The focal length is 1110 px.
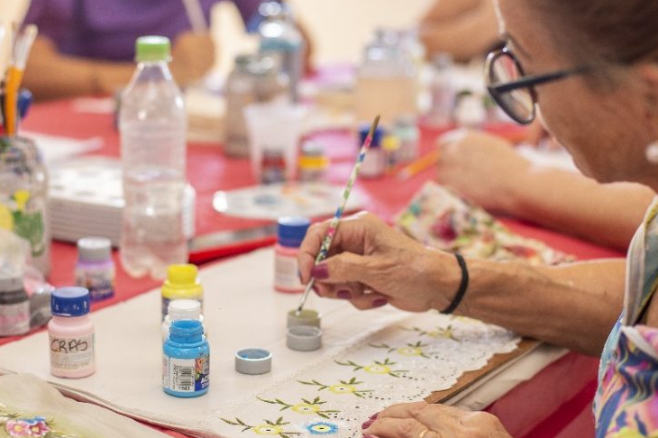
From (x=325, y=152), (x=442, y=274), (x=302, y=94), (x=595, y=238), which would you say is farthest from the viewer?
(x=302, y=94)

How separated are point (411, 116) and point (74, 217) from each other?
86cm

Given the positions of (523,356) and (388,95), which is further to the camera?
(388,95)

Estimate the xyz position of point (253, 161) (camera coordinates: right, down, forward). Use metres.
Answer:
(-0.14, -0.10, 1.99)

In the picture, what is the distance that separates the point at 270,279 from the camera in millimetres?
1442

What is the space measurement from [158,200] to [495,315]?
484 mm

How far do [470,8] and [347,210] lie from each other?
188 centimetres

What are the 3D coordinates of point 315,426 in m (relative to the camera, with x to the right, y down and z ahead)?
(-0.01, 0.19, 1.04)

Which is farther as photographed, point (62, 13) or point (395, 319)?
point (62, 13)

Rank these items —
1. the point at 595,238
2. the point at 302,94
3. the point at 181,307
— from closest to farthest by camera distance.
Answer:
1. the point at 181,307
2. the point at 595,238
3. the point at 302,94

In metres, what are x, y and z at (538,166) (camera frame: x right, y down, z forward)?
(0.33, -0.08, 1.78)

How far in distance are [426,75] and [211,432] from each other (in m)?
2.05

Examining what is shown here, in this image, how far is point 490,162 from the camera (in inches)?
71.1

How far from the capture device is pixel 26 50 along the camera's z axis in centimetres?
145

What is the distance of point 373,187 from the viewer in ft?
6.41

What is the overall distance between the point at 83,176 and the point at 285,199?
0.33 metres

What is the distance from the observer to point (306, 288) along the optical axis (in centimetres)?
139

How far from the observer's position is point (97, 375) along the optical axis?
3.65 ft

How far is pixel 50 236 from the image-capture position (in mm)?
1534

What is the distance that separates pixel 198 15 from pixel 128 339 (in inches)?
64.2

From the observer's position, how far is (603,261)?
1.41 metres

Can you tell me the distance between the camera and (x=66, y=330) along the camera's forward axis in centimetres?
108
